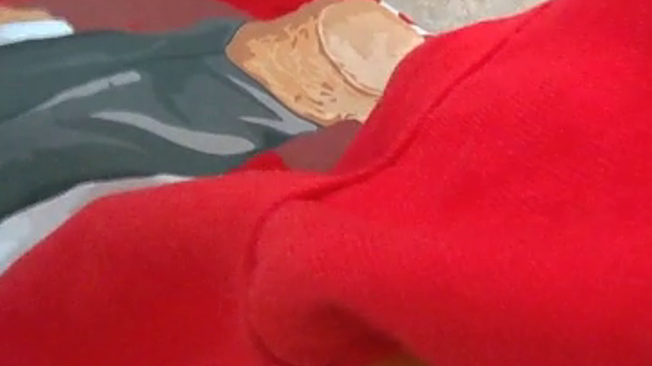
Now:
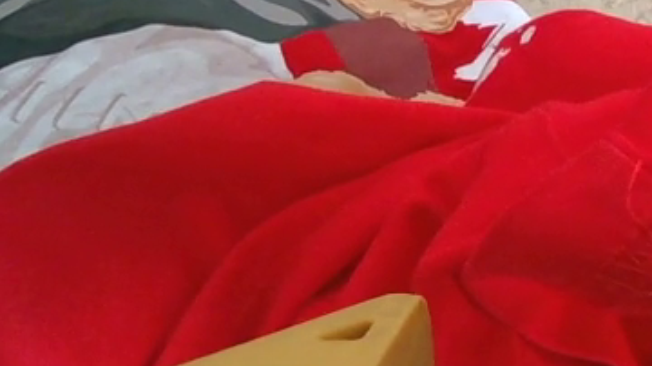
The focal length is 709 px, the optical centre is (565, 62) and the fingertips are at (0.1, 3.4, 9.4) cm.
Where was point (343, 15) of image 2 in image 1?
[298, 128]
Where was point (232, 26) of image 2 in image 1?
[169, 168]
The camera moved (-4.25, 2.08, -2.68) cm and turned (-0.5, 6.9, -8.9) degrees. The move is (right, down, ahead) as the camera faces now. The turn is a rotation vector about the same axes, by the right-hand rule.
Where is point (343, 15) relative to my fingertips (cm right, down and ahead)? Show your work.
Match in image 1: (298, 128)
Lens distortion: small
With the camera's turn undone = (298, 128) rotated by (0.5, -6.9, 8.9) degrees = (189, 74)
Disparity in x = 189 - 343 = -154 px
Pixels from centre = 189 - 565 = -376 px
Depth = (focal length * move right - pixels from centre * move ahead) / disparity = (709 * (-4.25) - (-376) * (-2.68)) / (-154) = (-3013.25 - 1007.68) / (-154) = -4020.93 / (-154) = 26.1 cm
Right of the camera = (x - centre x) * depth / focal length = (343 - 565) * 26.1 / 709 = -8.2 cm
Down from the camera = (y - centre y) * depth / focal length = (15 - 62) * 26.1 / 709 = -1.7 cm
From the fingertips = (right, down, depth) - fingertips = (-8.2, -1.7, 26.1) - (0.1, 3.4, 9.4) = (-8.3, -5.1, 16.7) cm
Between the fingers? no
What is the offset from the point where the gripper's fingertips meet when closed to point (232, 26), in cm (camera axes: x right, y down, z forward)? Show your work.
Match in image 1: (169, 168)
Lens distortion: small
With the camera's turn undone = (169, 168) rotated by (0.5, -6.9, 8.9) degrees = (36, 96)
Disparity in x = 36 - 232 = -196 px
Pixels from centre = 36 - 565 = -529 px
Depth = (focal length * move right - pixels from centre * move ahead) / disparity = (709 * (-4.25) - (-529) * (-2.68)) / (-196) = (-3013.25 - 1417.72) / (-196) = -4430.97 / (-196) = 22.6 cm
Right of the camera = (x - centre x) * depth / focal length = (232 - 565) * 22.6 / 709 = -10.6 cm
Down from the camera = (y - centre y) * depth / focal length = (26 - 62) * 22.6 / 709 = -1.1 cm
From the fingertips = (right, down, depth) - fingertips = (-10.6, -1.1, 22.6) - (0.1, 3.4, 9.4) = (-10.7, -4.5, 13.2) cm
Between the fingers? no
